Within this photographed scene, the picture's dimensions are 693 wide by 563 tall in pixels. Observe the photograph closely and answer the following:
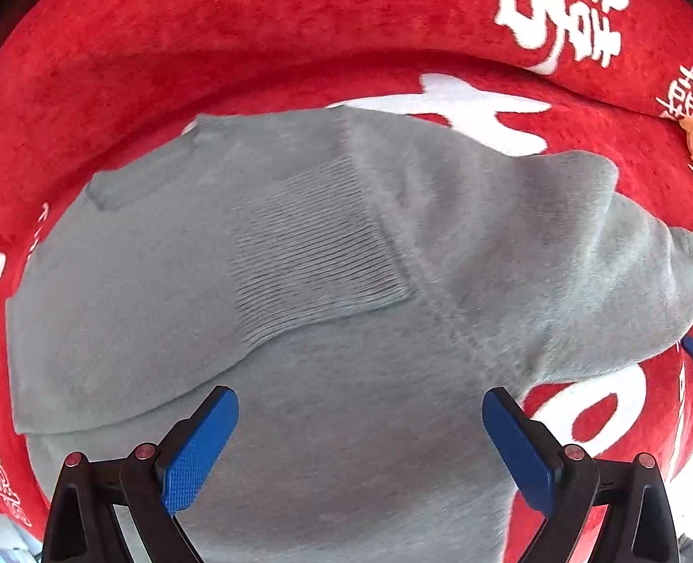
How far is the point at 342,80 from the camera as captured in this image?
20.4 centimetres

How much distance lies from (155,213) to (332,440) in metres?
0.170

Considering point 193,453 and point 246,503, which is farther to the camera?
point 246,503

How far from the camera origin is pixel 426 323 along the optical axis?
12.5 centimetres

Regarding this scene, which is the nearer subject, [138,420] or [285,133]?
[138,420]

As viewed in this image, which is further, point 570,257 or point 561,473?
point 570,257

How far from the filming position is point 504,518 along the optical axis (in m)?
0.095

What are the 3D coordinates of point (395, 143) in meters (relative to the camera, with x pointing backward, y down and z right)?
(-0.157, -0.080, 0.027)

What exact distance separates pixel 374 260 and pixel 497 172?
3.63 inches

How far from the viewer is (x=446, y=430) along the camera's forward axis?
111 millimetres

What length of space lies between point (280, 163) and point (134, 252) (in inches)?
4.25

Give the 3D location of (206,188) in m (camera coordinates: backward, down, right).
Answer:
(-0.160, -0.058, -0.086)

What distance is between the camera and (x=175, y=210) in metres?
0.158

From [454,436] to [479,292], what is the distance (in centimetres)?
6.6

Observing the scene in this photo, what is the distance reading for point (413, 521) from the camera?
0.099 meters

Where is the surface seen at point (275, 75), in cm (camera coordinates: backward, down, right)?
(-20.1, -17.5, -6.1)

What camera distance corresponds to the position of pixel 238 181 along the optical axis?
159mm

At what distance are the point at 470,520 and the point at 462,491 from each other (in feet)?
0.063

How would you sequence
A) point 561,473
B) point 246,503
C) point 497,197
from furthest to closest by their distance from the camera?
point 497,197 → point 246,503 → point 561,473

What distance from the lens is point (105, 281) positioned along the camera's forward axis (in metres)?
0.149

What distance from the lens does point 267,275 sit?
13.9 centimetres

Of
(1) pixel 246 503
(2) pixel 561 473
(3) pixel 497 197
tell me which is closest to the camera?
(2) pixel 561 473

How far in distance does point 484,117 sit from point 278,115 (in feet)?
0.502
